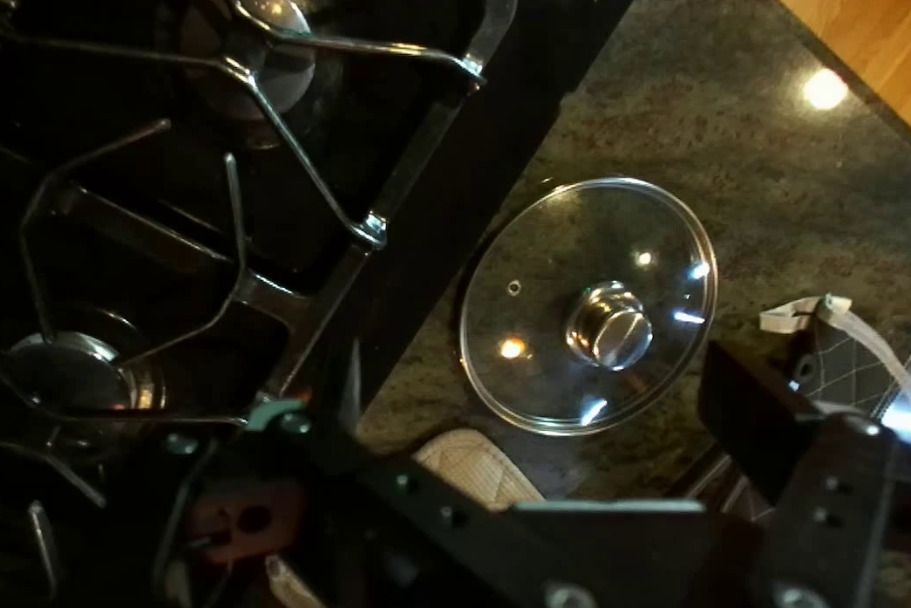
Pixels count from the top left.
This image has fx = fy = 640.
In normalised coordinates running from -1 at the left edge to +1 at the right edge, is the lid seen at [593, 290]'s horizontal coordinate positive or negative?
a: negative
b: positive
b

Sorting detections by x ascending, would the lid come before or after an object sitting exactly at the image centre?
a: before
b: after
b

If I poke the shiny metal knob on its right side, will it slide toward the centre of the photo?
a: yes
b: no
a

Would the shiny metal knob appear on the right or left if this photo were shown mirrored?
a: left
b: right
a

From one position equally far from both, which of the shiny metal knob or the lid would still fit entirely in the frame at a tighter zoom?
a: the lid
b: the shiny metal knob
b

Would a positive result for the width of the lid minus the width of the shiny metal knob indicate a calculation mistake?
a: no
b: yes
a

